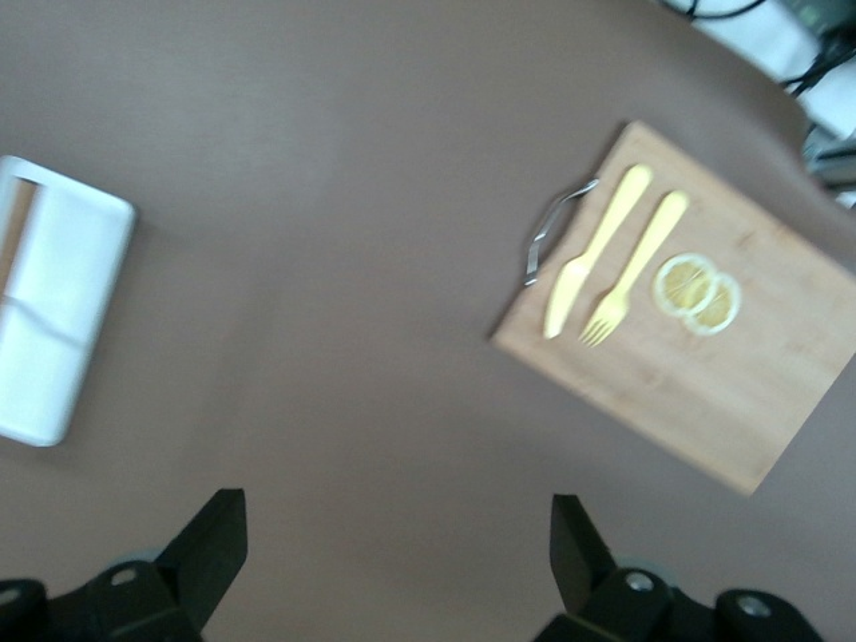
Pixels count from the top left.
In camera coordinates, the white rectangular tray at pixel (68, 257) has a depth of 44.8cm.
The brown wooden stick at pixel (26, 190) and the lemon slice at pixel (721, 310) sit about 59.6cm from each other.
